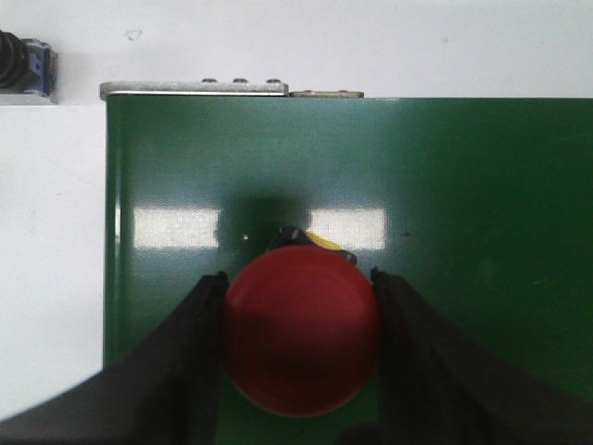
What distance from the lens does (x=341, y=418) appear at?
0.193m

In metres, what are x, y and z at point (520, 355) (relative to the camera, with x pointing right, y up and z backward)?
(0.096, -0.066, -0.197)

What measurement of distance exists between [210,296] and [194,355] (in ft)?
0.068

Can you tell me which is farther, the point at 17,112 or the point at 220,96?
the point at 17,112

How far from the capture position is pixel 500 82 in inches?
10.73

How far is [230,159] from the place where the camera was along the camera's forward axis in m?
0.195

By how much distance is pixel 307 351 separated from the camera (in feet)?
0.354

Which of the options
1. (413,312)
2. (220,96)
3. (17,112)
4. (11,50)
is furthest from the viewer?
(17,112)

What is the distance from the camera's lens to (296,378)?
107mm

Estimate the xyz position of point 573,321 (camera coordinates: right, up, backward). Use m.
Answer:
(0.120, -0.052, -0.199)

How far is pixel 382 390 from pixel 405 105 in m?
0.126

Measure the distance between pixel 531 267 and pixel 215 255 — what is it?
137 millimetres

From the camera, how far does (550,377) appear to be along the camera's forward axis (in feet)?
0.647

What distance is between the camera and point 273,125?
0.644 ft

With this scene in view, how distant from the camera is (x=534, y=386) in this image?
0.230 feet

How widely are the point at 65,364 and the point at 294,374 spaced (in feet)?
0.654

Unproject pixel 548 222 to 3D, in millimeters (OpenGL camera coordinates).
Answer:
(109, -9, -200)

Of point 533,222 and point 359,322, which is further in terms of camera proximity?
point 533,222

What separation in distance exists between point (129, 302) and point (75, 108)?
0.423 feet

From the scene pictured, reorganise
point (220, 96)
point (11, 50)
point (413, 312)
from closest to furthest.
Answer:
point (413, 312)
point (220, 96)
point (11, 50)

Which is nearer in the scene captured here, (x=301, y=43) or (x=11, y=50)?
(x=11, y=50)

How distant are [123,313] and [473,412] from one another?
160mm

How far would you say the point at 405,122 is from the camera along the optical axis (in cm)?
19.9
